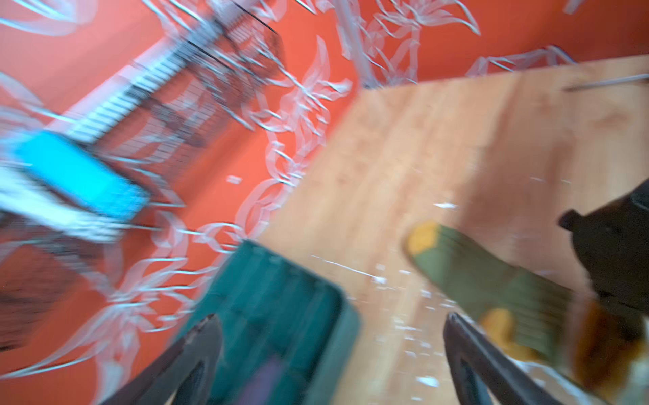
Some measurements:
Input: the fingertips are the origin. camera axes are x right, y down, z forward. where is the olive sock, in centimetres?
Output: (22.2, 6.3, 22.9)
